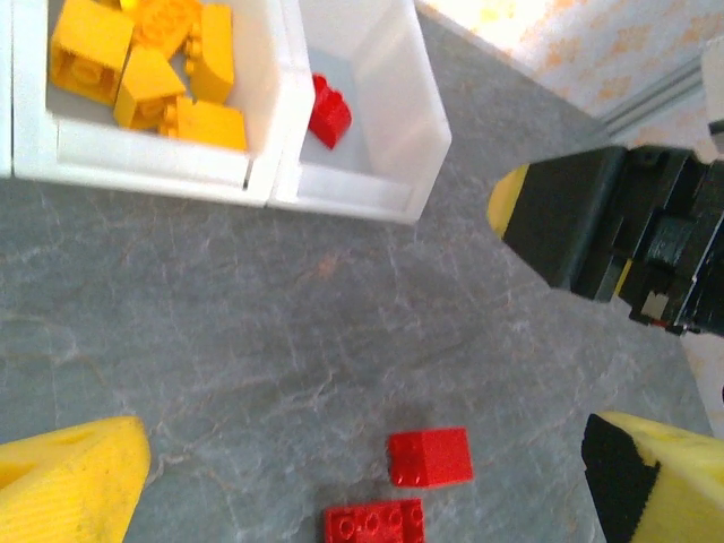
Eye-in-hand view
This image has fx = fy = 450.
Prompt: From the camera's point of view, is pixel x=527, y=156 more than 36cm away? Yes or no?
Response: Yes

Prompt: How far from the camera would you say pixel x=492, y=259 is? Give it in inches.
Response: 16.5in

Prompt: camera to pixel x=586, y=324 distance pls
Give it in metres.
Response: 0.475m

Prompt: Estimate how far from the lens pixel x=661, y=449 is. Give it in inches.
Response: 2.8in

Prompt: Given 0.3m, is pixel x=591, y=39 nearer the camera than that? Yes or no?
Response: No

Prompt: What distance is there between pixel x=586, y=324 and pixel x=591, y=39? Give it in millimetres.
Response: 408mm

